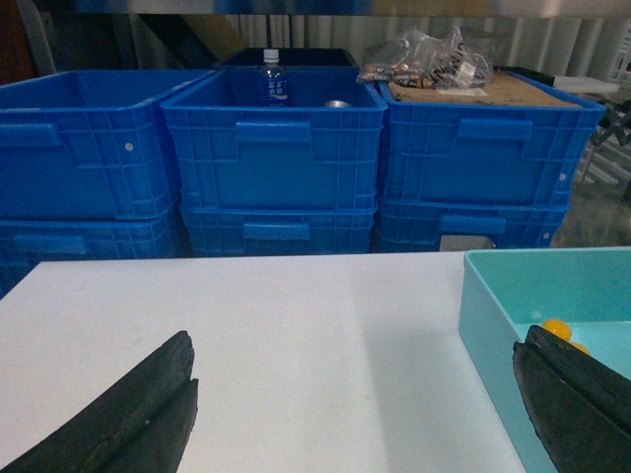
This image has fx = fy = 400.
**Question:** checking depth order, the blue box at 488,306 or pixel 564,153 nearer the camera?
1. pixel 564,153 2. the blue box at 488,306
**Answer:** 2.

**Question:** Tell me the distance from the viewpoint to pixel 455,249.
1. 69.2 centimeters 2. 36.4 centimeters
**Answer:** 1.

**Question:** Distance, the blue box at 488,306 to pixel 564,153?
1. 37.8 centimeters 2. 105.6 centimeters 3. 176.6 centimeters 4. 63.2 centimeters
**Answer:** 1.

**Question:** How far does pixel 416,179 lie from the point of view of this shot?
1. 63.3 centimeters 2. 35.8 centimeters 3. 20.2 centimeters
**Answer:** 1.

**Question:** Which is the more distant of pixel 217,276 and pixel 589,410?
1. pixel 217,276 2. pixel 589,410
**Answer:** 1.

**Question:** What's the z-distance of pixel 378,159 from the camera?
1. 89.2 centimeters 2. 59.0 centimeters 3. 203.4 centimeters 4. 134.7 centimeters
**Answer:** 2.

